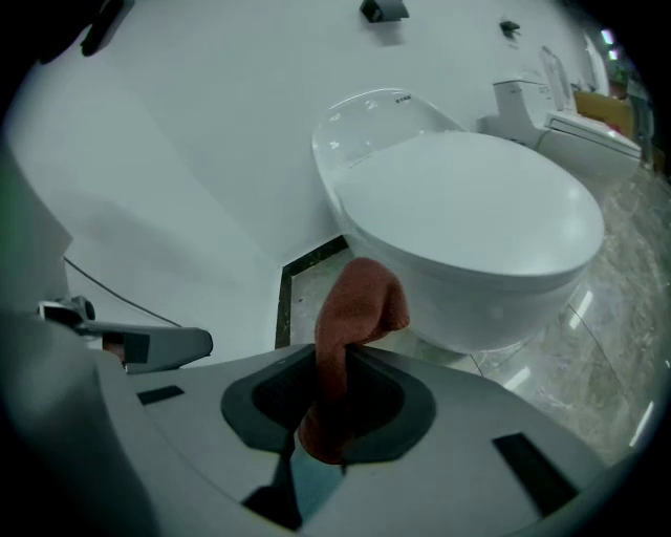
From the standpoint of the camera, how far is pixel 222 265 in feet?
1.750

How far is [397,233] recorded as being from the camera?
148mm

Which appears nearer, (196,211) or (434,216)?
(434,216)

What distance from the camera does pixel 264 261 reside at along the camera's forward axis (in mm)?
821

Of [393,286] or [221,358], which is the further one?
[221,358]

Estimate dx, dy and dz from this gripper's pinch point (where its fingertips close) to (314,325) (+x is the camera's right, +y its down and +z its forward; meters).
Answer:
(-0.089, 0.204, 0.542)

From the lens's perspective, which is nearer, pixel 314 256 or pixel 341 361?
pixel 341 361

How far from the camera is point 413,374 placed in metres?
0.055

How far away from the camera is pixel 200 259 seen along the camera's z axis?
44.5 cm

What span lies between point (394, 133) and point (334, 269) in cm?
64.4

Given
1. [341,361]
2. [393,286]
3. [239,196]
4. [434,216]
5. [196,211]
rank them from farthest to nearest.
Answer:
[239,196] > [196,211] > [434,216] > [393,286] > [341,361]

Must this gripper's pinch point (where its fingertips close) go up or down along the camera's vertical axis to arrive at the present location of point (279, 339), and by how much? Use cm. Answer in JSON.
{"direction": "down", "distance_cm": 24.5}

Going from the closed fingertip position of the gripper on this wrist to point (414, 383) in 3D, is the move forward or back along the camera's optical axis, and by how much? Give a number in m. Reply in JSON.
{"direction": "back", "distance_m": 0.057}

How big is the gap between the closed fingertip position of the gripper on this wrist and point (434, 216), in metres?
0.148

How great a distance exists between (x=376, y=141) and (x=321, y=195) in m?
0.410

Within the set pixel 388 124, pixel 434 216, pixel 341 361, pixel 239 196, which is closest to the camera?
pixel 341 361

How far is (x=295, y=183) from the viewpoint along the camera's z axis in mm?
667

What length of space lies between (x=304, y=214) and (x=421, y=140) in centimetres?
60.0

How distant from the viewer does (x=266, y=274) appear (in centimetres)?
78.8

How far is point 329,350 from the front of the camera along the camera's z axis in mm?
88

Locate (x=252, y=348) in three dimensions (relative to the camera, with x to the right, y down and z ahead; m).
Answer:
(-0.293, 0.290, 0.476)

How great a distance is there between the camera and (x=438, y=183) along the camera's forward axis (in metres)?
0.163

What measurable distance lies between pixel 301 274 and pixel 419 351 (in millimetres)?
740

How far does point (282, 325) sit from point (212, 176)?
763 millimetres

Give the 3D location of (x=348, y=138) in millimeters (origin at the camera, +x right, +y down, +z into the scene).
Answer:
(32, -331, 348)

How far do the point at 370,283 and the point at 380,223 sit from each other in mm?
92

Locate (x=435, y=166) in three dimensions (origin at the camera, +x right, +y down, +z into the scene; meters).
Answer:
(0.146, -0.147, 0.188)
